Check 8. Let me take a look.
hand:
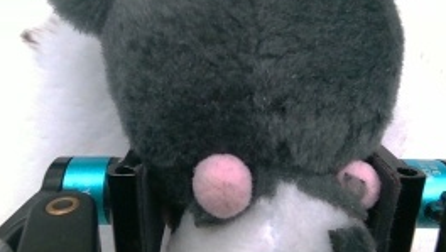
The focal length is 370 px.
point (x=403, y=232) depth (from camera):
0.078 m
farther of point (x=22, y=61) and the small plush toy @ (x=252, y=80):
point (x=22, y=61)
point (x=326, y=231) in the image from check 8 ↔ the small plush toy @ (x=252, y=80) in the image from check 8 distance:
0.031 m
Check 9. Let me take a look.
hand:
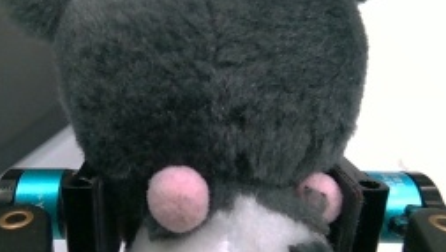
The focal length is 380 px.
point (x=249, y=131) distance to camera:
0.068 m
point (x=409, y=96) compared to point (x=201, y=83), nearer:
point (x=201, y=83)
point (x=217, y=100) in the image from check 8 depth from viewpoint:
0.067 m
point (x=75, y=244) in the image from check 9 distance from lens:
0.079 m
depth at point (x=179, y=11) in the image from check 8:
0.065 m
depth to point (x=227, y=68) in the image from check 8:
0.066 m
